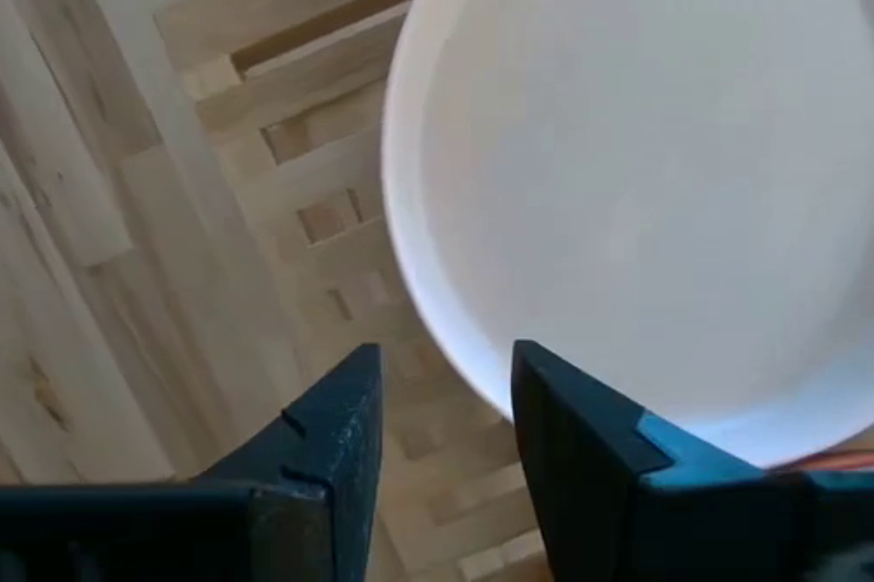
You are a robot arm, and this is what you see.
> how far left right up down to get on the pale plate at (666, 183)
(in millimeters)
67 mm to the right; 22 mm up
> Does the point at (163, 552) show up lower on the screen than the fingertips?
yes
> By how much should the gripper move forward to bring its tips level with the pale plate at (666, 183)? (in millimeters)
68 mm
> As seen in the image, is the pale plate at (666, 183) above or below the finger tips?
above
